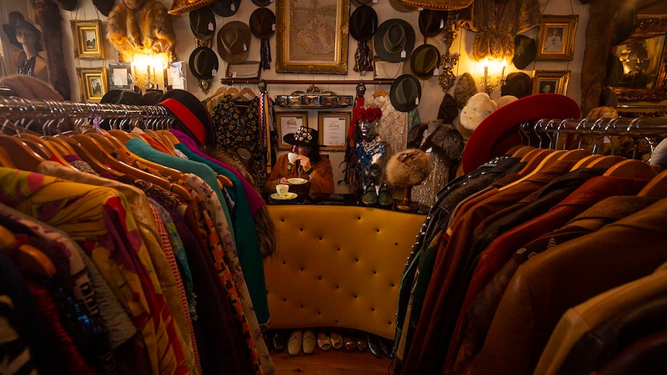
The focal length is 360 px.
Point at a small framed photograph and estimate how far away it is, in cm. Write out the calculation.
Pixel: (557, 37)
Opposite edges: (548, 59), (565, 15)
Apparent size = sqrt((565 - 548)^2 + (59 - 15)^2) = 47 px
Actual size: about 35.2 cm
Distance = focal length * actual size / apparent size = 360 * 35.2 / 47 = 269.6 cm
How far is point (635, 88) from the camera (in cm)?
262.4
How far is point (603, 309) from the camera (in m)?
0.638
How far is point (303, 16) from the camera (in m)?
2.727
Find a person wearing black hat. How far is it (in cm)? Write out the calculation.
Pixel: (302, 164)
Opposite edges: (299, 127), (311, 193)
Apparent size = sqrt((311 - 299)^2 + (193 - 127)^2) = 67 px
Actual size: about 44.9 cm
Distance = focal length * actual size / apparent size = 360 * 44.9 / 67 = 241.3 cm
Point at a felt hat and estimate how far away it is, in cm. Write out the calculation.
Pixel: (507, 124)
Opposite edges: (463, 156), (565, 96)
Apparent size = sqrt((565 - 463)^2 + (156 - 96)^2) = 118 px
Actual size: about 40.6 cm
Distance = focal length * actual size / apparent size = 360 * 40.6 / 118 = 123.9 cm
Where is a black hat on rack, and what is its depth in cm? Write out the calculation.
Pixel: (189, 116)
Opposite edges: (168, 91), (214, 146)
Apparent size = sqrt((214 - 168)^2 + (146 - 91)^2) = 72 px
Actual size: about 29.2 cm
Distance = focal length * actual size / apparent size = 360 * 29.2 / 72 = 146.0 cm
